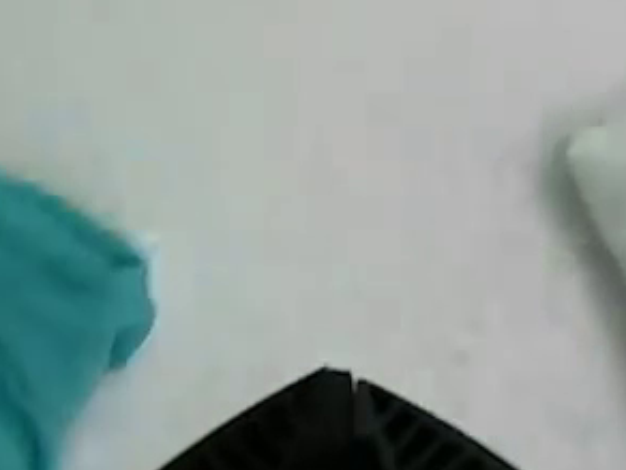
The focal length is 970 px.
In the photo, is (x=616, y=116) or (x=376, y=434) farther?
(x=616, y=116)

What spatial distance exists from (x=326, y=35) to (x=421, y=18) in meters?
0.027

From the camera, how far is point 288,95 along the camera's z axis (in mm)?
279

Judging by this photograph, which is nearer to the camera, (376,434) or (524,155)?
(376,434)

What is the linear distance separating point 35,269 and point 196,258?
47 mm

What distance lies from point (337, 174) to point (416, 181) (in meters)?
0.023

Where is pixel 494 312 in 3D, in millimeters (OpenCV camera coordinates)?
(51, 22, 271)

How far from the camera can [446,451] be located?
11.4 centimetres

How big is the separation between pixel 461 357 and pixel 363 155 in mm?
64

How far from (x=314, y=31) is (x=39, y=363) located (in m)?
0.117

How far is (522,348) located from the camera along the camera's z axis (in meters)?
0.270

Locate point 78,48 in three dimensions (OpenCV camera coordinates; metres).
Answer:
(-0.067, -0.054, 0.288)

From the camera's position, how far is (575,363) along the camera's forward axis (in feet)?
0.879

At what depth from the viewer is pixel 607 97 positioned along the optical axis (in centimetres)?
26.6

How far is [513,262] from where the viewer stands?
0.887 feet

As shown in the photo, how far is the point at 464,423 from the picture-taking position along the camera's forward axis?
0.274 meters

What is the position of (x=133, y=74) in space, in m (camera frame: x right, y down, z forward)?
(-0.051, -0.046, 0.286)

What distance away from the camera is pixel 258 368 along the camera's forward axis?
283 millimetres

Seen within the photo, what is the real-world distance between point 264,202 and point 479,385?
8.1 cm

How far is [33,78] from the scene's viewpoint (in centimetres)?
29.0

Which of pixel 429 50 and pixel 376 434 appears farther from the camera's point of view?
pixel 429 50
